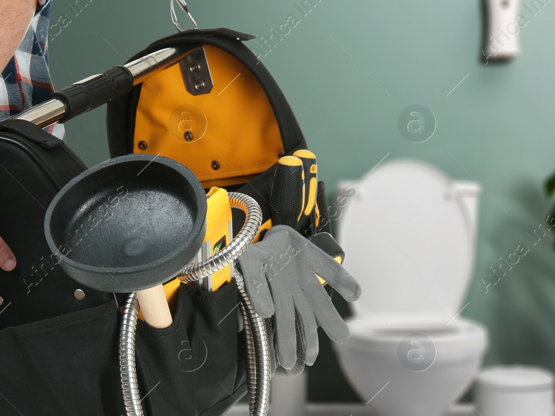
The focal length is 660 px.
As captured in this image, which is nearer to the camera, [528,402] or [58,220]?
[58,220]

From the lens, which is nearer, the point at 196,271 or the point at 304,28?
the point at 196,271

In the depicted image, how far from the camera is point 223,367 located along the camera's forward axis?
499 millimetres

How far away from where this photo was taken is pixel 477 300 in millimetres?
1991

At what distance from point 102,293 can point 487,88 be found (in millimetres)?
1761

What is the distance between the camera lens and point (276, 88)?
59cm

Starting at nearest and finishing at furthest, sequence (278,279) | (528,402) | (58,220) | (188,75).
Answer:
1. (58,220)
2. (278,279)
3. (188,75)
4. (528,402)

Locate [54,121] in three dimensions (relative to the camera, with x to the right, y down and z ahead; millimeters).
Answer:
(-159, -61, 480)

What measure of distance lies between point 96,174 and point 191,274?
3.6 inches

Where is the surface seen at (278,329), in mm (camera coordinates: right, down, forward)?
(1, 95, 511)

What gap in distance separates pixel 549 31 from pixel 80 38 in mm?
1388

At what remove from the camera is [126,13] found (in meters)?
1.98

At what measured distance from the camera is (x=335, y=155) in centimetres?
200

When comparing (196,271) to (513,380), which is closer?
(196,271)

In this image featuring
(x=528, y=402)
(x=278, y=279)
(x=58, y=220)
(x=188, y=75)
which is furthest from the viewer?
(x=528, y=402)

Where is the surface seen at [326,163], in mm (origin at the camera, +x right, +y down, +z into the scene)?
(150, -135, 2006)

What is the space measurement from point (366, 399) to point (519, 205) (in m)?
0.78

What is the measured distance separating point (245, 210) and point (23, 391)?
0.66 feet

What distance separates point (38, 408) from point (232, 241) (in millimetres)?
170

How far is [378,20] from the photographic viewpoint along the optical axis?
198cm

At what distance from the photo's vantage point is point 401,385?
5.09 feet

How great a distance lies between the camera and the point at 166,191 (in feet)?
1.31

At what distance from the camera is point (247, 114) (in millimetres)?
613
